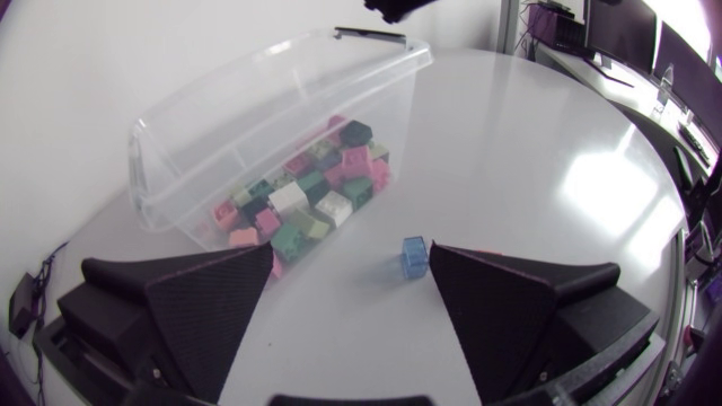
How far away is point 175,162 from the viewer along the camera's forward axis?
24.4 centimetres

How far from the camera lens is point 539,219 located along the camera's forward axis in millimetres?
266

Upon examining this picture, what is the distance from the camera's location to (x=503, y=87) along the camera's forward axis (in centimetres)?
51.7

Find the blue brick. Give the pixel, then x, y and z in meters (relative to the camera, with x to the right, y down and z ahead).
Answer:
(414, 256), at (0.061, 0.069, 0.230)

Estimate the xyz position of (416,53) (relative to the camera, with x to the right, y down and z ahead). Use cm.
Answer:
(5.8, -11.4, 19.9)

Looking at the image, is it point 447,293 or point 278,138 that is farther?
point 278,138

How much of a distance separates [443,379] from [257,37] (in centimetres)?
63.3

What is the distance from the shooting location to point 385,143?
0.866 ft

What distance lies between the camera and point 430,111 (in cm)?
45.6

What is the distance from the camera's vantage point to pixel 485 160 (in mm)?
349

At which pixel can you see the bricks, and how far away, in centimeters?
(316, 203), 23.2 centimeters

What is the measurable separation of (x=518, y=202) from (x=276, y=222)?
299mm

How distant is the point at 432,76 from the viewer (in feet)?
1.868

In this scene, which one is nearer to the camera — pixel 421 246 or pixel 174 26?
pixel 421 246

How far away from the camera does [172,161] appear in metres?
0.240

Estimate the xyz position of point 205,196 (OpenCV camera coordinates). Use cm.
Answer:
(-7.6, 0.7, 11.9)

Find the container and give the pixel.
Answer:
[214,113]

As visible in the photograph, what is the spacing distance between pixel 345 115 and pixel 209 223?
12.2cm

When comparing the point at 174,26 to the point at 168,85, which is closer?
the point at 174,26

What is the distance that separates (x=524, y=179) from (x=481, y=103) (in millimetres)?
223
